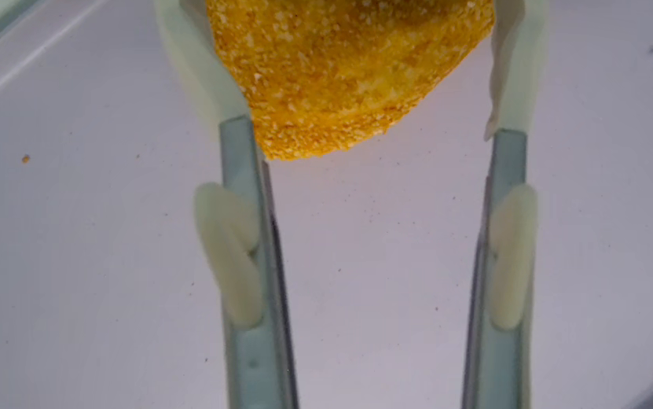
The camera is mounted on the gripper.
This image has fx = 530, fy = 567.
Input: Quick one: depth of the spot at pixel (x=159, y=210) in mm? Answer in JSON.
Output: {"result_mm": 217}
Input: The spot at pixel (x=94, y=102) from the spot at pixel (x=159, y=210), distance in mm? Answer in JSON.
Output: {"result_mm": 47}
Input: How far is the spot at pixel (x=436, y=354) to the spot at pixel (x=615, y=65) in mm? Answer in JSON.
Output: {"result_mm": 131}
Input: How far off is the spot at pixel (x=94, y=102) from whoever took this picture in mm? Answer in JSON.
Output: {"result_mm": 217}
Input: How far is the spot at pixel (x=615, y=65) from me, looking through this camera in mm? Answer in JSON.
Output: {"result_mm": 204}
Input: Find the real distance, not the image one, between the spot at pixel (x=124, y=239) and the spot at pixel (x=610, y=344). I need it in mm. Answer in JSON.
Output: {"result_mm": 201}
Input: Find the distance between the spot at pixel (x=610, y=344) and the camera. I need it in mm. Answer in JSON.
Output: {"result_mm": 210}
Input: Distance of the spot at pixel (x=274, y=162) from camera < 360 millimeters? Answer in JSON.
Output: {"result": true}
